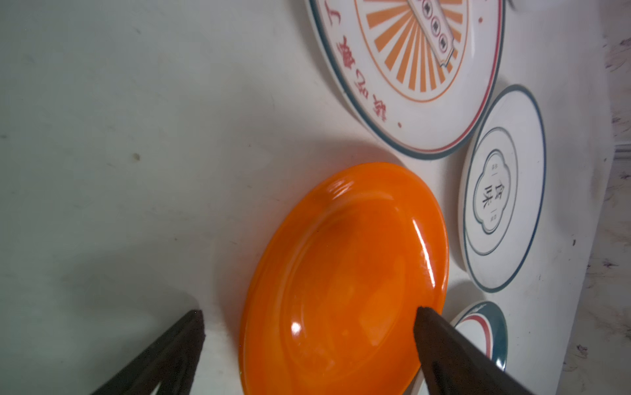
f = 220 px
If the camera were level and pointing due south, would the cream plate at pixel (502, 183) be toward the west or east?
west

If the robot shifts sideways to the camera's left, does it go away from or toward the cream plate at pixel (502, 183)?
away from

